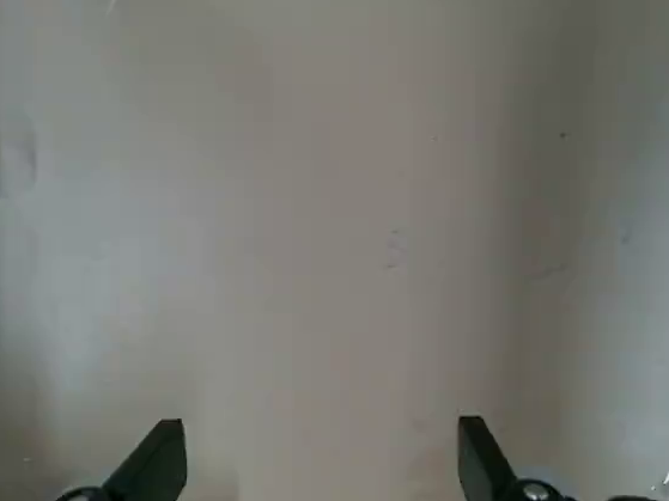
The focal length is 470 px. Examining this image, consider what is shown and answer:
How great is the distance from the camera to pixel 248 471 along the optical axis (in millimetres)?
408

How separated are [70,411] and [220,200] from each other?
228 mm

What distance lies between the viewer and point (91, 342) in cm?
39.6

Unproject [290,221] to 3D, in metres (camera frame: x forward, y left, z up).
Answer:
(0.379, 0.036, 0.023)

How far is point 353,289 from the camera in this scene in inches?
15.18

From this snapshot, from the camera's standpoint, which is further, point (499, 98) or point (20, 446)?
point (20, 446)

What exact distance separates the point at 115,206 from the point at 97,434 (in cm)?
20.1

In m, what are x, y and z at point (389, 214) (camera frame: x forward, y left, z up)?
(0.377, -0.045, 0.029)

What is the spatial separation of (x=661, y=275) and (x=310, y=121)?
320 millimetres

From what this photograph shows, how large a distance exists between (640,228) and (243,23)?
0.361m

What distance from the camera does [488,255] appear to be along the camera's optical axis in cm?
37.9

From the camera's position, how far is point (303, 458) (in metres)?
0.406

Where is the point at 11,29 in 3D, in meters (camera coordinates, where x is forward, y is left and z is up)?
(0.365, 0.247, 0.170)

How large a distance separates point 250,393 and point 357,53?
0.294 metres

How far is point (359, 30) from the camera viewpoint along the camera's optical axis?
0.359 m

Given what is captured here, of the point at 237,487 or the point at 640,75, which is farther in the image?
the point at 237,487

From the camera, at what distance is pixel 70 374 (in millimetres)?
400

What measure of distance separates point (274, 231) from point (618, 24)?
0.316m

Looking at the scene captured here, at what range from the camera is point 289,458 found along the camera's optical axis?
0.406 meters

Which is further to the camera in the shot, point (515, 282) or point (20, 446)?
point (20, 446)

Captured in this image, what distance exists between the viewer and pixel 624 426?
1.300ft
